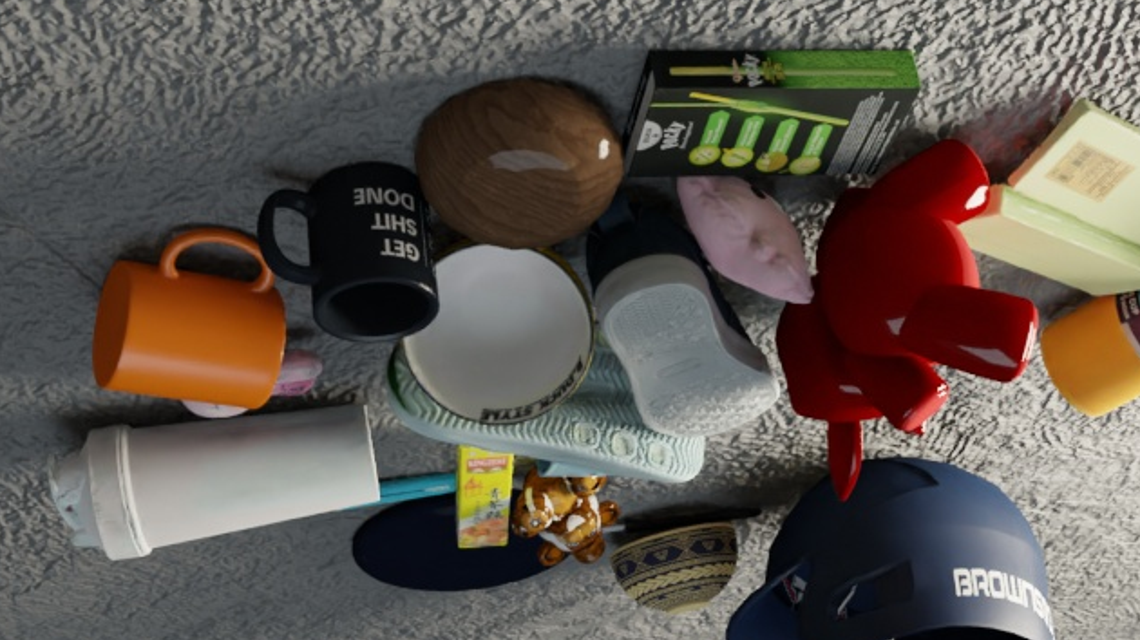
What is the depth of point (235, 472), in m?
1.122
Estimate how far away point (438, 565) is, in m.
1.423
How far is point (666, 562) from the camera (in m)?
1.427
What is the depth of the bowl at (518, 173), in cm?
91.7
